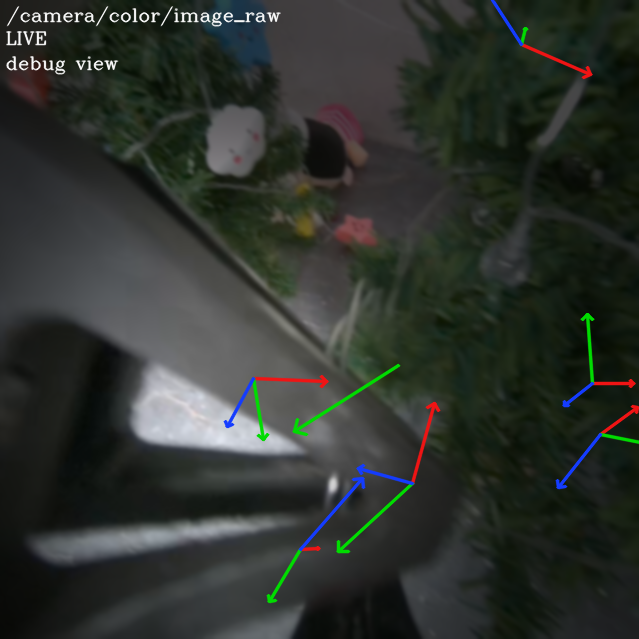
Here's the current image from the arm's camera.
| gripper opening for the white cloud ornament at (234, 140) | 43 mm |
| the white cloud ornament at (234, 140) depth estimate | 262 mm |
